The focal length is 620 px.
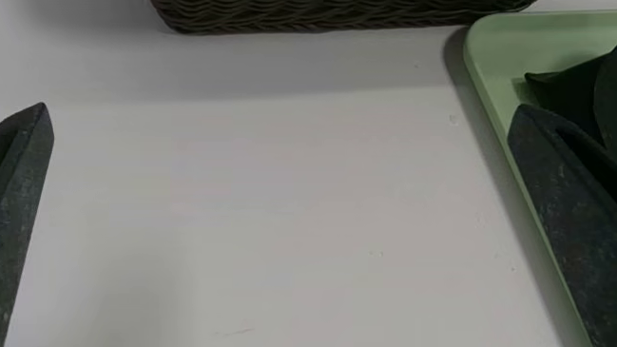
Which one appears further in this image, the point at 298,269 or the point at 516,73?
the point at 516,73

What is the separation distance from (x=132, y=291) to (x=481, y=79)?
21.3 cm

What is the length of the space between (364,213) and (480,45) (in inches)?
5.28

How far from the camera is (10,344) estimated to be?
0.796ft

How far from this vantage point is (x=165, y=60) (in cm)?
33.9

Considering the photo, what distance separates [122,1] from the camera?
35.9cm

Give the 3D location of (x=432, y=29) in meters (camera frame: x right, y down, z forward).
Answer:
(0.074, -0.088, 0.383)

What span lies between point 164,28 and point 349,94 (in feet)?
0.38

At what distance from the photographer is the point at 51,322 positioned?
0.25 m

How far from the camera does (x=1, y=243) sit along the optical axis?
8.5 cm

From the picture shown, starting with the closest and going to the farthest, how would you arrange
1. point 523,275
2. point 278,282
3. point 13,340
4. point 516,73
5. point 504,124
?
point 13,340
point 278,282
point 523,275
point 504,124
point 516,73

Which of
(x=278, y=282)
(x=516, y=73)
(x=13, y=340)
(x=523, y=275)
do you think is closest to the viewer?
(x=13, y=340)

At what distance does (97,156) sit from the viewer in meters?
0.30

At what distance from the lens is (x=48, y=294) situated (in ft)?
0.84

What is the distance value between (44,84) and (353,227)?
181mm

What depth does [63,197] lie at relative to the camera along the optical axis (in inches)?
11.11

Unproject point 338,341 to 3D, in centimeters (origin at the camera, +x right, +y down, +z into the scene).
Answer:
(1.2, 7.1, 26.9)

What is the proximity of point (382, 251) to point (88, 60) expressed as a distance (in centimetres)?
18.9

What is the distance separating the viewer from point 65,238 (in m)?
0.27

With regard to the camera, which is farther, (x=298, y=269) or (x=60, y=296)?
(x=298, y=269)

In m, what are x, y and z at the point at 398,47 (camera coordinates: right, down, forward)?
(0.052, -0.075, 0.371)

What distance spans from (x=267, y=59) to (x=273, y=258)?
0.404ft
